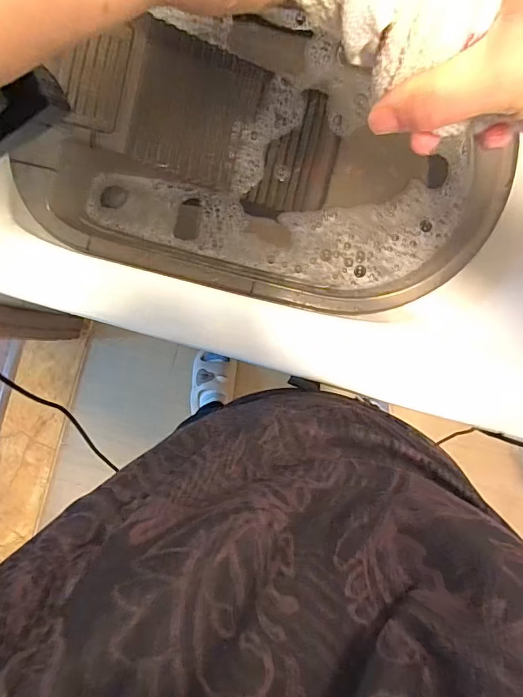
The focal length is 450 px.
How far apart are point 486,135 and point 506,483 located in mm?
1358

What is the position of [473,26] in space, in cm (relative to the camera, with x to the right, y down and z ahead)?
(8.2, -12.4, 18.0)

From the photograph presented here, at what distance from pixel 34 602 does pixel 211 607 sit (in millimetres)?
62

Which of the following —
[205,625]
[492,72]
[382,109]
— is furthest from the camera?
[382,109]

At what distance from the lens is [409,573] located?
0.17 m

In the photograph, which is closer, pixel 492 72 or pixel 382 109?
pixel 492 72

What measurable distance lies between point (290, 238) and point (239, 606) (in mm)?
396

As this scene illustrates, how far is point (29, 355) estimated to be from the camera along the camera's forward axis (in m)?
1.28

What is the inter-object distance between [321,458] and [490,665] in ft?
0.50

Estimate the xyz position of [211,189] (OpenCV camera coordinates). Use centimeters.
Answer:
(-5.4, -16.9, 48.6)

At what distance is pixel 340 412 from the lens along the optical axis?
319mm

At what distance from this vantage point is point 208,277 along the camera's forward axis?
1.406 ft

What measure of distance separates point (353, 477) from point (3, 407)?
1308 mm

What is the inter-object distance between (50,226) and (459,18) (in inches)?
14.72

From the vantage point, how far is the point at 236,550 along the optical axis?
0.528ft

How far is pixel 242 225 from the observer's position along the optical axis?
0.49 m

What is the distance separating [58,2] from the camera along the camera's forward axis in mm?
125

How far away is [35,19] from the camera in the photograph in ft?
0.41

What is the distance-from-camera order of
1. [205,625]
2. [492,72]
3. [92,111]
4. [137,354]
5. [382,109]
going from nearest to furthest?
[205,625]
[492,72]
[382,109]
[92,111]
[137,354]

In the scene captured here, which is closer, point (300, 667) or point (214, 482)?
point (300, 667)

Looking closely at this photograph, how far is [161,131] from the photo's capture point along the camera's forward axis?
1.539ft

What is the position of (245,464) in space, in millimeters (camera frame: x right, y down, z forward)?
(-8, 61, 237)

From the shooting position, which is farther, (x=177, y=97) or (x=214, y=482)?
(x=177, y=97)
